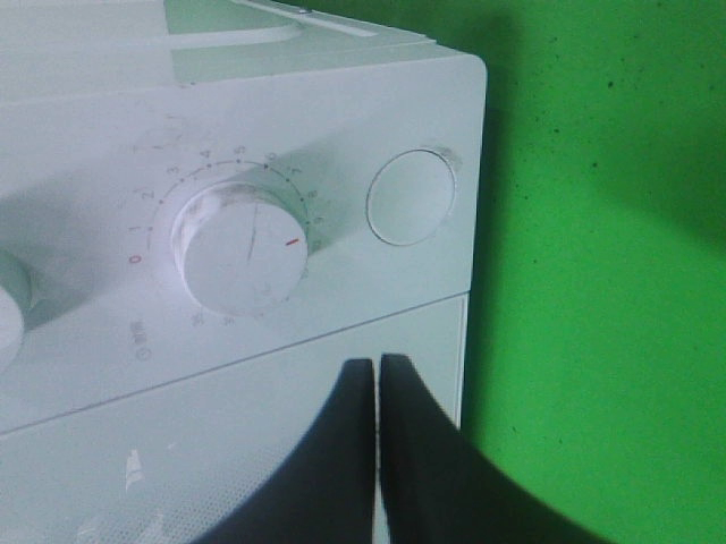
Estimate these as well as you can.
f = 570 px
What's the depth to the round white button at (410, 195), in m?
0.192 m
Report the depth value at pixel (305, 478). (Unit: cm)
7.5 cm
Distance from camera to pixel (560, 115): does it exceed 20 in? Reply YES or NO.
NO
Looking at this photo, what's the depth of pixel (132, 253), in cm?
16.1 cm
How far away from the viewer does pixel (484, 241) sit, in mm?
235 mm
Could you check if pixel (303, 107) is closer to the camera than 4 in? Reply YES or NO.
NO
